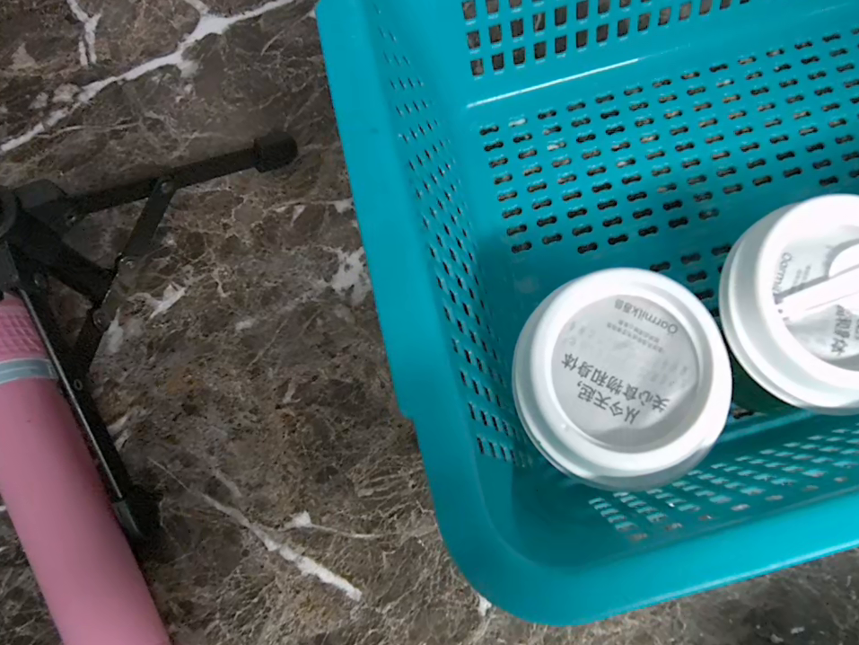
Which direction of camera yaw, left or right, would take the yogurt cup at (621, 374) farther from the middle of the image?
Left
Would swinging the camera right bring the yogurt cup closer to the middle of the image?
Yes
